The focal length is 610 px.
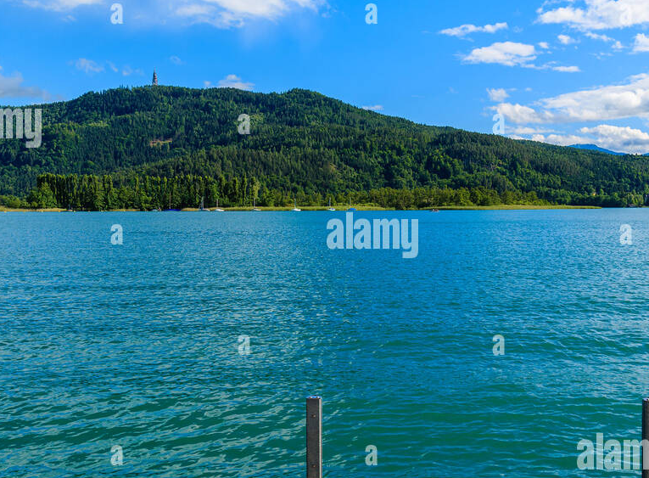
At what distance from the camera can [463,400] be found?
20.1 meters

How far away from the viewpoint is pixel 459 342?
28.5 metres

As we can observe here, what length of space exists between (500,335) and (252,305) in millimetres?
17337

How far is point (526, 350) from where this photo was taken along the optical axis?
26693 mm

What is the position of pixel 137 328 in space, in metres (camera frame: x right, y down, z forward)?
(-9.65, 4.74, 32.37)

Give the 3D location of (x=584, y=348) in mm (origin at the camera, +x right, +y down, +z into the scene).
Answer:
(11843, 4993, 26684)

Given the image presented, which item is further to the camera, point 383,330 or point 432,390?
point 383,330

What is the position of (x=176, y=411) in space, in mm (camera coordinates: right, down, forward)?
(-4723, 5545, 19658)

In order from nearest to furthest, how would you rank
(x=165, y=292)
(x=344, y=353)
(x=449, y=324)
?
1. (x=344, y=353)
2. (x=449, y=324)
3. (x=165, y=292)

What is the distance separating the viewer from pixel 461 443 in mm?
16570

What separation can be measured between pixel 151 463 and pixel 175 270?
45.7 m

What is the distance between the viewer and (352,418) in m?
18.8

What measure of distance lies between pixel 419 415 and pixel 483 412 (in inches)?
81.7

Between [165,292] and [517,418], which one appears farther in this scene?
[165,292]

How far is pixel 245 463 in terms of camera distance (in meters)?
15.4

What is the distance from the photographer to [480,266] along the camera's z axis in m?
62.9

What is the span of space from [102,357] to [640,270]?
49.6m

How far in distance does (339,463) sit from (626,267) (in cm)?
5223

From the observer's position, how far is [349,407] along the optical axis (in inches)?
783

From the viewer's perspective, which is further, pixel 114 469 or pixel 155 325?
pixel 155 325

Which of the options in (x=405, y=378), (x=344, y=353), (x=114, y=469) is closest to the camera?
(x=114, y=469)

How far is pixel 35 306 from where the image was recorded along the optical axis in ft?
130

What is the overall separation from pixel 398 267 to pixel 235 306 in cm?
2697
